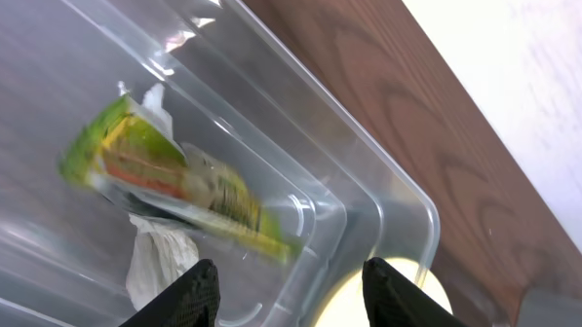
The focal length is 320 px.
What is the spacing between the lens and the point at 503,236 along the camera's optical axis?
0.409 metres

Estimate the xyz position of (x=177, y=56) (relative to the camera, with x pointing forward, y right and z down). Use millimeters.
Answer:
(203, -73, -69)

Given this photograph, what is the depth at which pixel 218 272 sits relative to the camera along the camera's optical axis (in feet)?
0.683

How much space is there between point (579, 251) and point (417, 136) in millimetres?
452

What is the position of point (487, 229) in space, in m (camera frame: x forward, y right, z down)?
(0.391, 0.243, 0.081)

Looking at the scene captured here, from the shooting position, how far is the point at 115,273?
0.577 ft

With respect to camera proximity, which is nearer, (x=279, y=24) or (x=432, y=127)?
(x=279, y=24)

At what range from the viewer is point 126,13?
188 mm

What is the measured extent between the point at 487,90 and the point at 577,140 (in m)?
0.116

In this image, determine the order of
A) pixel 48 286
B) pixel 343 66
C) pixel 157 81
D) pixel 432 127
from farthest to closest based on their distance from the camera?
pixel 432 127, pixel 343 66, pixel 157 81, pixel 48 286

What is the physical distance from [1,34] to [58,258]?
0.117m

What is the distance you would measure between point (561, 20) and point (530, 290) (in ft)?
1.151

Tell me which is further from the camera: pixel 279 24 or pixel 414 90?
pixel 414 90

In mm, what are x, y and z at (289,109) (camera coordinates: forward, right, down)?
(248, -2, -42)

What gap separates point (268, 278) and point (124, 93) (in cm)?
15.5

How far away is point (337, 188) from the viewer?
26.6 centimetres

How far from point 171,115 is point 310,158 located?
0.361 feet

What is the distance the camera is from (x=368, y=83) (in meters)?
0.296

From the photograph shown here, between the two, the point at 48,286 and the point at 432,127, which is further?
the point at 432,127

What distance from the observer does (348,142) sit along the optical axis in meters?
0.278

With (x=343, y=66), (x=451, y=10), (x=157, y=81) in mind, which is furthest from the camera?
(x=451, y=10)

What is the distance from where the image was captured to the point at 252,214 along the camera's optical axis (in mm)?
214

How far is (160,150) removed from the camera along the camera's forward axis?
0.170m
